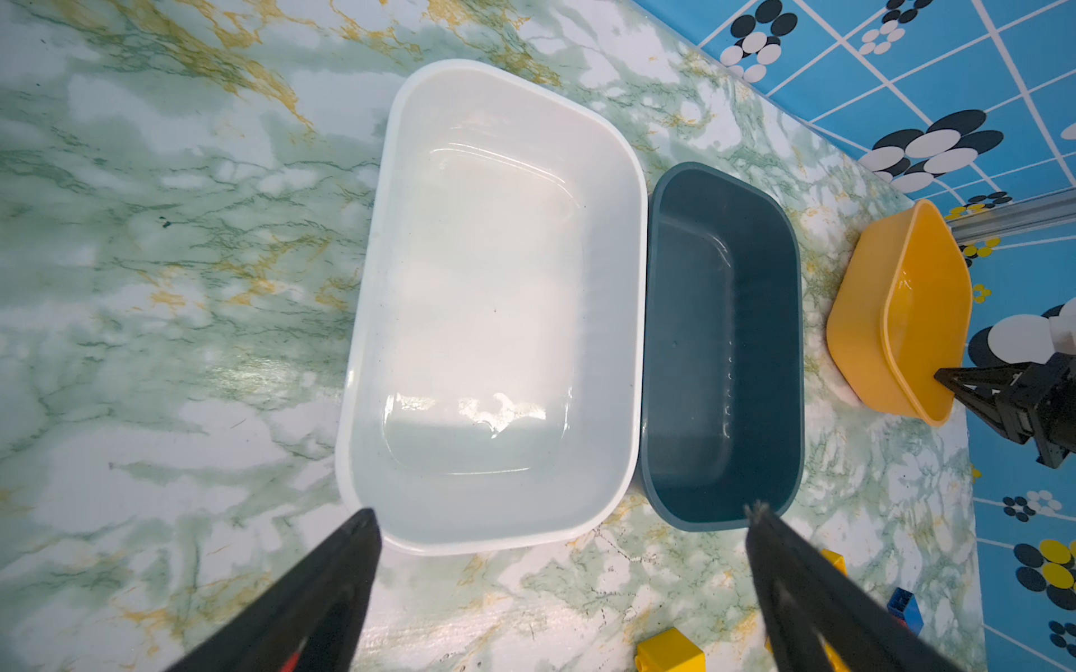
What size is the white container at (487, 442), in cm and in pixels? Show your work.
Actual span ≈ 24.4 cm
Edge pixels: (471, 552), (540, 87)
Span in pixels = √((540 - 471)² + (552 - 87)²) = 470 px
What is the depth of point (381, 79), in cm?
25.2
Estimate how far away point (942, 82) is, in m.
0.443
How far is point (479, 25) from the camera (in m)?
0.289
